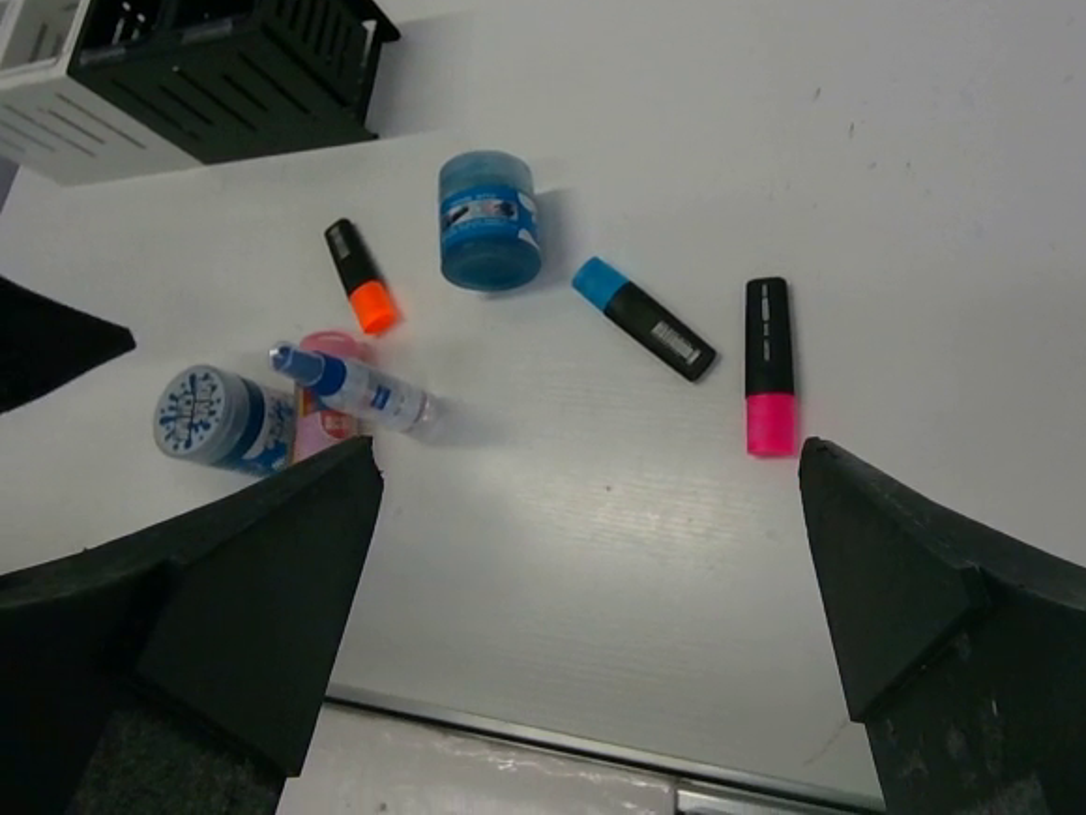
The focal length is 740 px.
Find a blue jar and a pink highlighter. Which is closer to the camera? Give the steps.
Blue jar: pixel (489, 207), depth ≈ 45.5 cm
Pink highlighter: pixel (772, 407), depth ≈ 40.3 cm
Compare the depths: 40.3 < 45.5
Closer: pink highlighter
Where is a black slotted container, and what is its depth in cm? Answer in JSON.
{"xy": [234, 36], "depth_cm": 48.6}
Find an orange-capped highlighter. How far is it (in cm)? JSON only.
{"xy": [371, 304], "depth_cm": 52.1}
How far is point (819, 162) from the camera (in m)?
0.456
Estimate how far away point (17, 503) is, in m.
0.606
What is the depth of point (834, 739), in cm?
35.8
